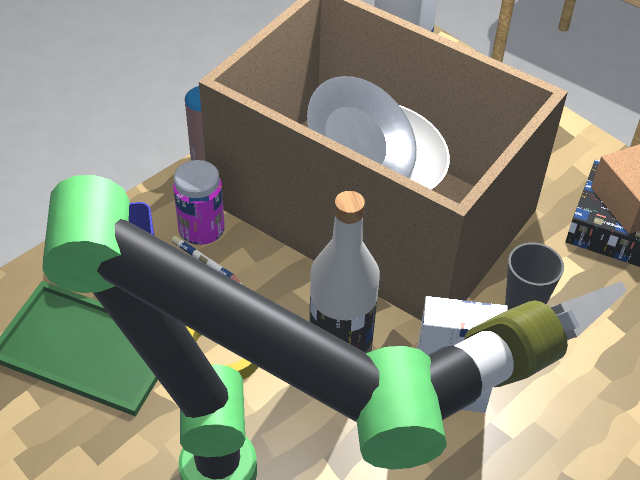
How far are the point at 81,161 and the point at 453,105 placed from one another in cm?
122.2

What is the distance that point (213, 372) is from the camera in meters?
1.01

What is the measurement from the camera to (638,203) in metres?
1.31

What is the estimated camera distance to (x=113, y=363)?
125.9 cm

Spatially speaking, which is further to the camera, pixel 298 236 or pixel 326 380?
pixel 298 236

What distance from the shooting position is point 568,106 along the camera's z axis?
2.53 meters

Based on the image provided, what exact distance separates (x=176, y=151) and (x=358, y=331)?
134.1 cm

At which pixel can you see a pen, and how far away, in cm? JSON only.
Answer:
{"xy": [202, 257], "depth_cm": 136.2}

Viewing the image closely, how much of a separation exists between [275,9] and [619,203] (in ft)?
5.27

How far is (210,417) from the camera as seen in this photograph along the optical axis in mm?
1022

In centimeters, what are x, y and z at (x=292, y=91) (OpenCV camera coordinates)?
(-3.9, -21.3, 147.0)

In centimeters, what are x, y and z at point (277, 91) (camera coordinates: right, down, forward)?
(-5.9, -20.7, 143.2)

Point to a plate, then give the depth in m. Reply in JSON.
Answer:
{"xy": [364, 122], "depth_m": 1.376}

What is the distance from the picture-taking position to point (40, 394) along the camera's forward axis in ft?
4.04

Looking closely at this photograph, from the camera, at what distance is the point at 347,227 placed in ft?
3.43

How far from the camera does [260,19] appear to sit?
2.73m

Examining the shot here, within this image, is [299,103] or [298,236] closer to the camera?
[298,236]

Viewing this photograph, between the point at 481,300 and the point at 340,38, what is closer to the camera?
the point at 481,300

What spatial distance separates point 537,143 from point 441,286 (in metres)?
0.22
